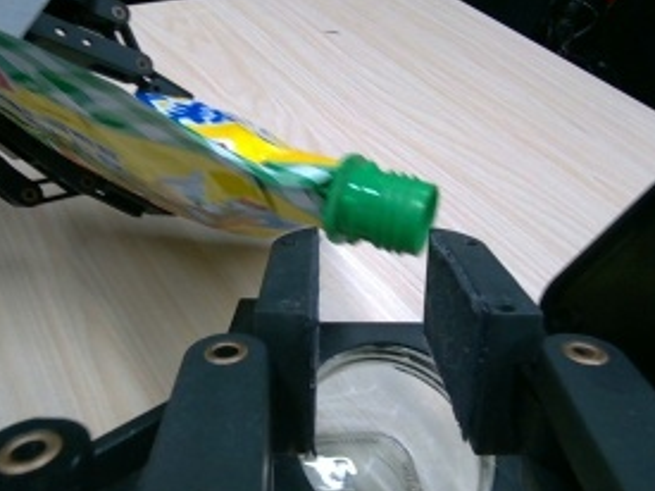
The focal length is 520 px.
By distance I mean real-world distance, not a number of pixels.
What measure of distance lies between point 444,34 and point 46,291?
460mm

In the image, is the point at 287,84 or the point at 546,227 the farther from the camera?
the point at 287,84

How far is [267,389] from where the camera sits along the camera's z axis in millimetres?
65

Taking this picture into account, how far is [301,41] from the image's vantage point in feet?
1.567

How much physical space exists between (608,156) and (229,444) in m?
0.455

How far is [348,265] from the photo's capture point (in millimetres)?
296

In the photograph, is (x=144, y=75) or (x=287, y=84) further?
(x=287, y=84)

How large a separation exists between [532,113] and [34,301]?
0.411 meters

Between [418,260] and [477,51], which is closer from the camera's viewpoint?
[418,260]

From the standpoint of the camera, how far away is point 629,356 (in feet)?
0.456

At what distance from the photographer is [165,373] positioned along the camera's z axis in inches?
9.21

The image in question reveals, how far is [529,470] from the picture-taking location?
0.073 meters

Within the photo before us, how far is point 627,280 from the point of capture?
141 millimetres

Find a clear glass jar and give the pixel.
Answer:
[401, 454]

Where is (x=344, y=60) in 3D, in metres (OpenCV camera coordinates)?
(0.015, -0.167, 0.464)

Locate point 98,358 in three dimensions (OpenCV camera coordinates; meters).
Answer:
(-0.103, 0.051, 0.233)

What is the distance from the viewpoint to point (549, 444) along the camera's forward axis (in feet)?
0.225

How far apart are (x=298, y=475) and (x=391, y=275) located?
0.175 metres
